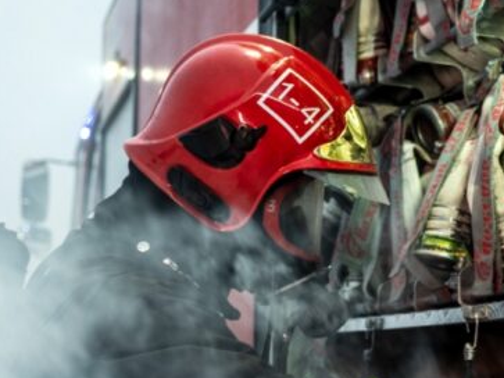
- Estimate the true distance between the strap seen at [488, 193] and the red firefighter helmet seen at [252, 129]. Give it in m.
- 0.36 meters
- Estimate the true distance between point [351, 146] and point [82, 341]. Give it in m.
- 0.51 meters
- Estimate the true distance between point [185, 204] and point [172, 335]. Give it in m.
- 0.30 meters
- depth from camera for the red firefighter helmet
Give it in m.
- 1.59 meters
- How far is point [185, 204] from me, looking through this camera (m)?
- 1.58 meters
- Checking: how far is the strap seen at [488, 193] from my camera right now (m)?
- 1.70 meters
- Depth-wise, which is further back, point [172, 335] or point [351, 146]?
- Point [351, 146]
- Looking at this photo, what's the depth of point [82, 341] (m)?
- 1.36 meters
